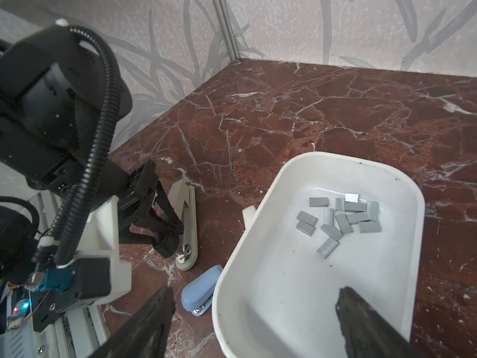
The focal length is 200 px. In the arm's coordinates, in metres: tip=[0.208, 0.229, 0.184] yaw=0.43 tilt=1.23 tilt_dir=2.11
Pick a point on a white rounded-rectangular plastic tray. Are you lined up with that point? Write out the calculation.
White rounded-rectangular plastic tray: pixel (277, 290)
Spot straight below the gripper: (295, 341)
Error right in the image ≈ -0.016 m
Error up in the image ≈ 0.049 m
Image right, in the arm's axes = (cos(yaw), sin(yaw)) = (cos(0.43), sin(0.43)) = (0.909, 0.417)
Image up, in the arm's axes = (-sin(yaw), cos(yaw)) = (-0.417, 0.909)
Move = error right × image right + error up × image up = -0.016 × (0.909, 0.417) + 0.049 × (-0.417, 0.909) = (-0.035, 0.038) m
New position = tip + move = (0.208, 0.229) + (-0.035, 0.038) = (0.173, 0.267) m
Length of the move = √((-0.035)² + 0.038²) = 0.052 m
Lined up (within 0.02 m)? 0.052 ≥ 0.02, so no
